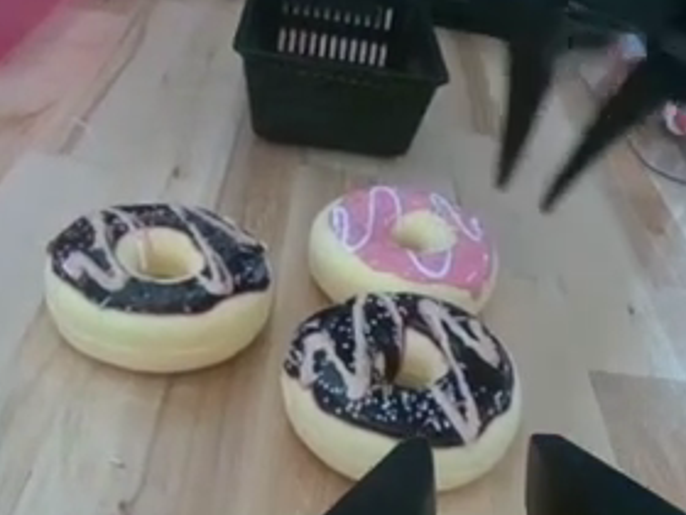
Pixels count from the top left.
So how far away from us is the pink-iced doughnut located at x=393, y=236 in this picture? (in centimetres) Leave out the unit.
35.2
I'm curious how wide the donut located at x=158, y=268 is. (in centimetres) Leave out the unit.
7.6
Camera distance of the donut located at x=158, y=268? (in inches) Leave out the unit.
11.6
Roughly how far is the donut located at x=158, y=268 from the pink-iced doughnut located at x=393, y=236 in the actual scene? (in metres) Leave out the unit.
0.104
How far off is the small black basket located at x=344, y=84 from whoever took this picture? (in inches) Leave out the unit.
16.3
